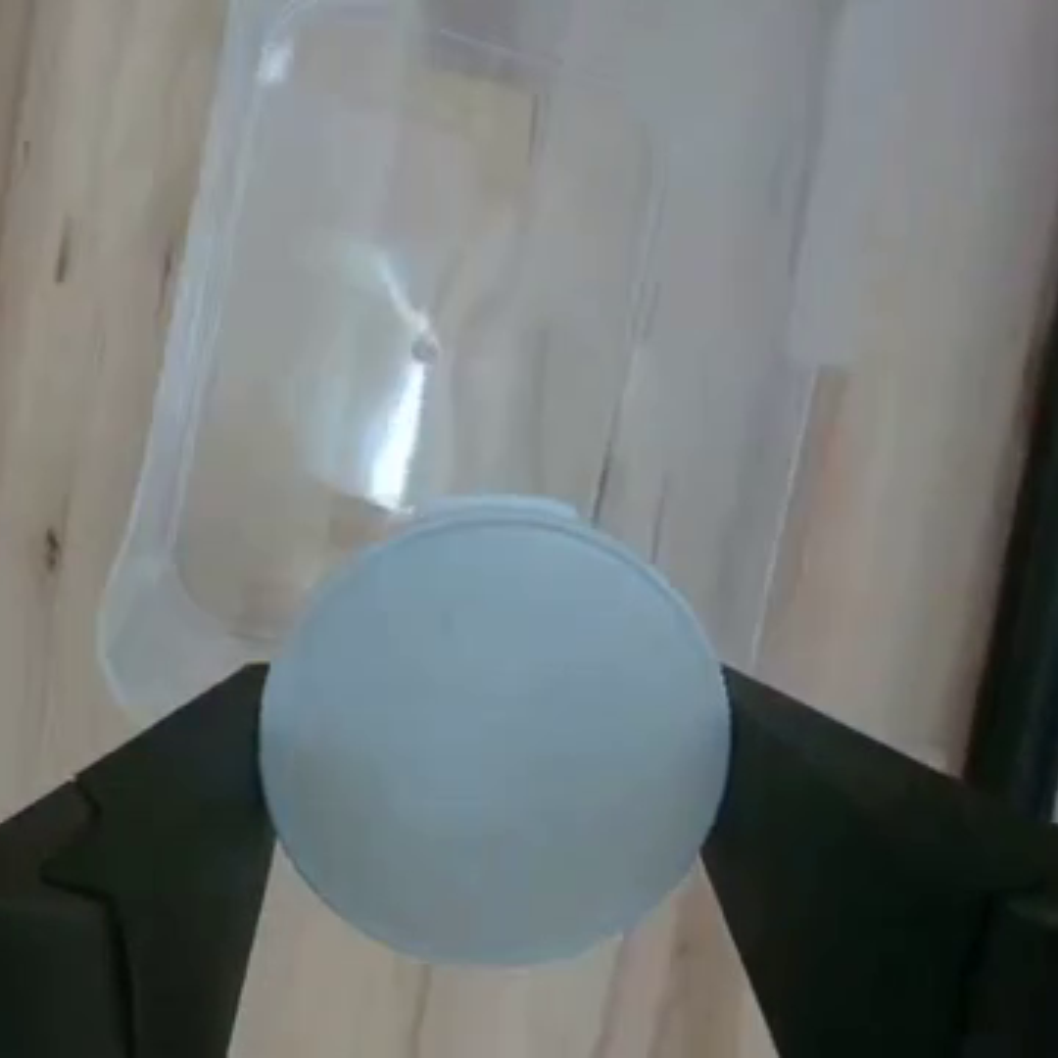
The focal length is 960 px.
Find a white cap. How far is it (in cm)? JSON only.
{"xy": [495, 730], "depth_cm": 8.7}
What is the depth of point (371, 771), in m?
0.087
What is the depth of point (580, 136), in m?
0.275
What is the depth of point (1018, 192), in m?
0.306
